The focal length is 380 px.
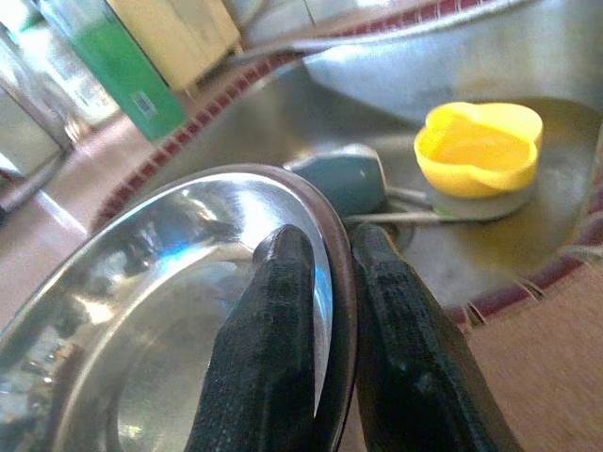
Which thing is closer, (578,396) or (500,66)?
(578,396)

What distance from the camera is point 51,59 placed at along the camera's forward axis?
2.220 ft

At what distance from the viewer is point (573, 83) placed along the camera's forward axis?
321mm

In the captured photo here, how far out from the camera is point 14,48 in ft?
2.25

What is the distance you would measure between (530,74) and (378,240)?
34.5 cm

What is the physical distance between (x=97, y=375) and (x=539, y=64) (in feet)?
1.31

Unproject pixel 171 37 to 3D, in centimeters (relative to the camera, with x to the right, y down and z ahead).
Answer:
(-17.7, -24.6, 50.2)

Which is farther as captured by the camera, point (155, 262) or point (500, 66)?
point (500, 66)

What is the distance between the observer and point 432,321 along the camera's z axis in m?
0.07

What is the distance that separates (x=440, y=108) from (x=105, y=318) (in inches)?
14.69

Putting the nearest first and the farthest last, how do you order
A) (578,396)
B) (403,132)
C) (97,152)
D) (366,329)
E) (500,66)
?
1. (366,329)
2. (578,396)
3. (500,66)
4. (403,132)
5. (97,152)

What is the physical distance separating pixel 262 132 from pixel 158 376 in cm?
41.5

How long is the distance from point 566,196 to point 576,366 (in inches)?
10.45

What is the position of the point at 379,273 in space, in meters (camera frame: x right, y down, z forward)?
(0.015, 0.010, 0.075)

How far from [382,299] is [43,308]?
0.16m

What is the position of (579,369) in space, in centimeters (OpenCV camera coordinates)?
(7.5, 4.0, 10.3)

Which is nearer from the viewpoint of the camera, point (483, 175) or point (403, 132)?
point (483, 175)

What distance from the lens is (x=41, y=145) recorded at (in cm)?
73.8

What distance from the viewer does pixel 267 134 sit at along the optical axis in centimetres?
53.1

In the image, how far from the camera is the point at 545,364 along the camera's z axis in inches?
4.23

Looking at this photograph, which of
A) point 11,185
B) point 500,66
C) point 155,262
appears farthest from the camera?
point 11,185

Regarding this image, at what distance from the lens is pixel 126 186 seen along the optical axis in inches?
16.44

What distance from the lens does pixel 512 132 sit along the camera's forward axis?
344 millimetres
